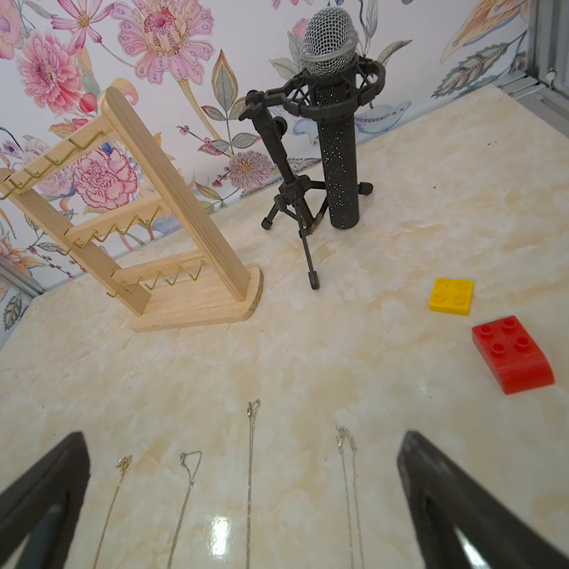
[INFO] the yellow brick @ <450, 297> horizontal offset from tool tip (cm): 19.5 right
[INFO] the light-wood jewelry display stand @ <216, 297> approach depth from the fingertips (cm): 34.5
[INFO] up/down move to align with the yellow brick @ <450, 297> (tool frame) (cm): 6.6 down
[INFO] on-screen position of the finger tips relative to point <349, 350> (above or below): below
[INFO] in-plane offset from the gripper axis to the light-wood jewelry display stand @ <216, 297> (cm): 4.2 left / 15.3 down
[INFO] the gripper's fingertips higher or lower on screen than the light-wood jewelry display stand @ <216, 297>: lower
